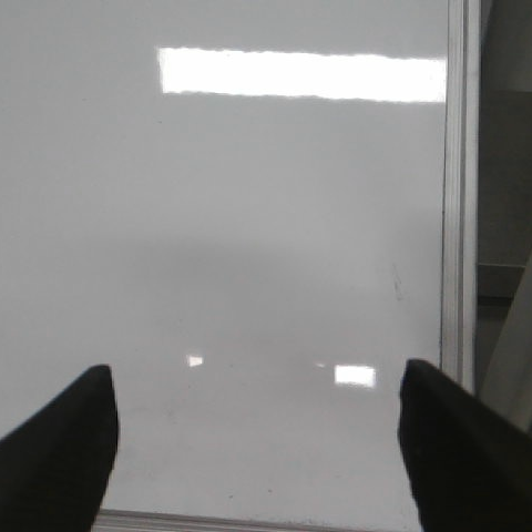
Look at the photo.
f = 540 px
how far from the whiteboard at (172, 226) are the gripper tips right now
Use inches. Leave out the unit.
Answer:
8.7
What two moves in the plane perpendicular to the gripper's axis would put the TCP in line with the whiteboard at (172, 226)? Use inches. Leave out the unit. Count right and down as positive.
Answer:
-2.1, 1.1
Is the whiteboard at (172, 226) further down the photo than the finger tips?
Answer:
no
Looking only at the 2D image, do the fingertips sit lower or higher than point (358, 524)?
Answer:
higher
